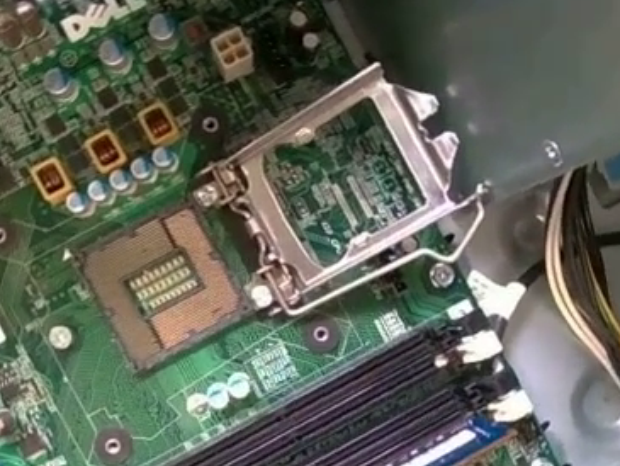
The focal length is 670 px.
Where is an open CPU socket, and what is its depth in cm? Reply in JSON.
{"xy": [162, 279], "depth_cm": 21.3}
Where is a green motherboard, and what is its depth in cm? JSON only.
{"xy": [16, 346], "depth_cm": 21.2}
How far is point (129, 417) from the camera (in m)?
0.214
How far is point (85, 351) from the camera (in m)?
0.213
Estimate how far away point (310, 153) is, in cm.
21.5
